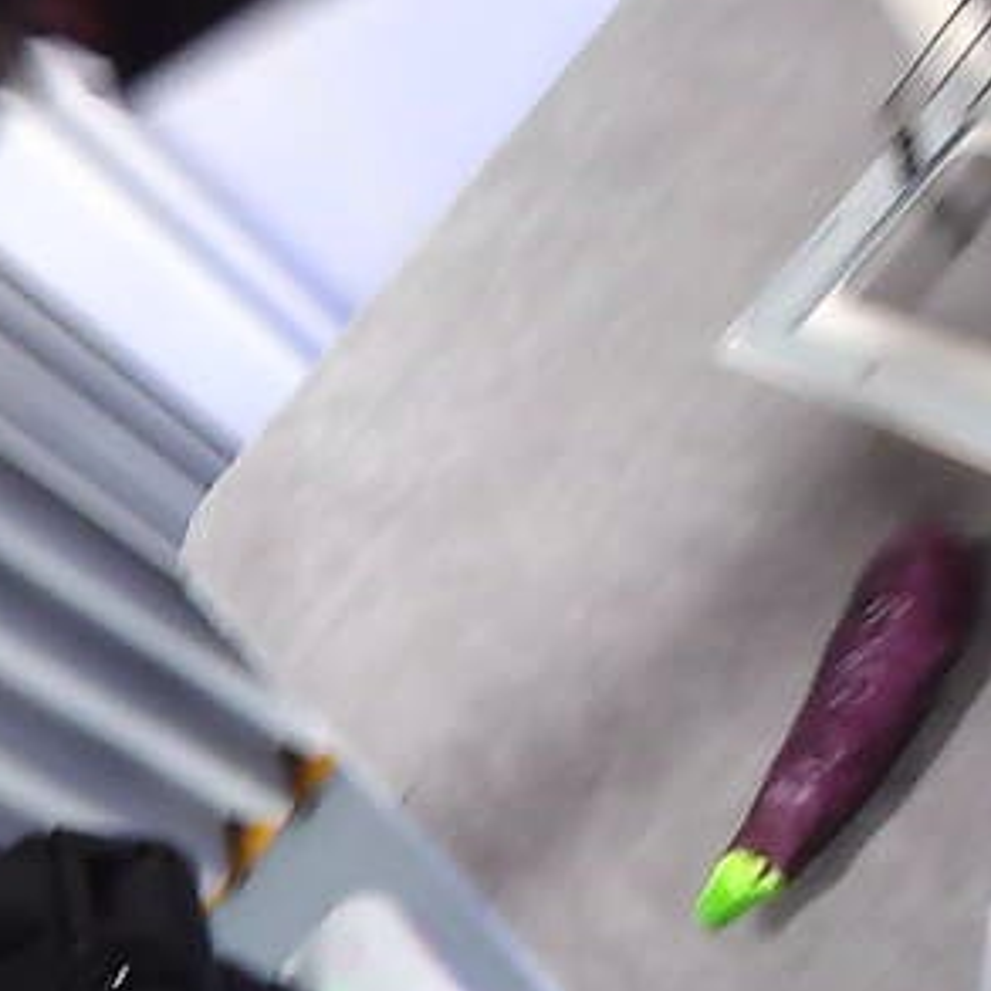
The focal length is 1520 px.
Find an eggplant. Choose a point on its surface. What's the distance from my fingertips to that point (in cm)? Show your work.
Where the fingertips would meet: pixel (482, 962), depth ≈ 13.4 cm
Eggplant: pixel (860, 711), depth ≈ 53.9 cm
Forward = object depth − fingertip depth = 53.9 − 13.4 = 40.5 cm
Right of the fingertips ≈ 13.3 cm
Down from the fingertips ≈ -1.1 cm
Straight-line distance = √(forward² + right² + down²) = √(40.5² + 13.3² + (-1.1)²) = 42.6 cm
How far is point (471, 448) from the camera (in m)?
0.811
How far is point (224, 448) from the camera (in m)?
1.641
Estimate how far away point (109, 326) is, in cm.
151.2
